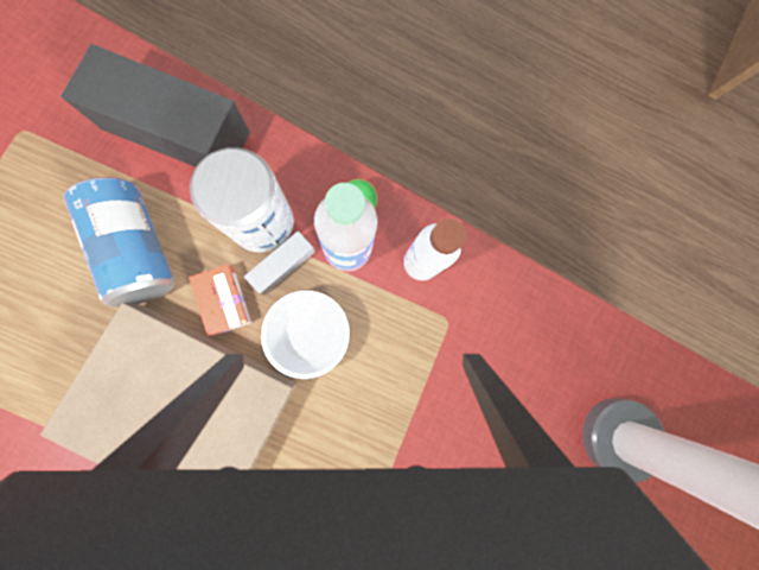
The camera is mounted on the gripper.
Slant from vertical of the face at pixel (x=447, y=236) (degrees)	90
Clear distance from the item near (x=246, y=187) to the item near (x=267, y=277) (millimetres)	6
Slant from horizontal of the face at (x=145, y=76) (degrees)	0
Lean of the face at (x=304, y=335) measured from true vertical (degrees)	90
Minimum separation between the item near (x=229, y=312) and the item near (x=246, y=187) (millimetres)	25
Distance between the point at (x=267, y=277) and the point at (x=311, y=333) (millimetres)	80
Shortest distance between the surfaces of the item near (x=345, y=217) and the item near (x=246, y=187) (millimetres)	40
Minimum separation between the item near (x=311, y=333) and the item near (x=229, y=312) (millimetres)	21
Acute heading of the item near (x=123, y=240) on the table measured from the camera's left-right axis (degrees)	66
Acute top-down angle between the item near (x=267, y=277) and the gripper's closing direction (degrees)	42
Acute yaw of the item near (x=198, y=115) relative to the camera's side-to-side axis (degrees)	21
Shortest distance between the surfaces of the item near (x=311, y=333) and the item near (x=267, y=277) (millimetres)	23
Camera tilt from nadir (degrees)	9
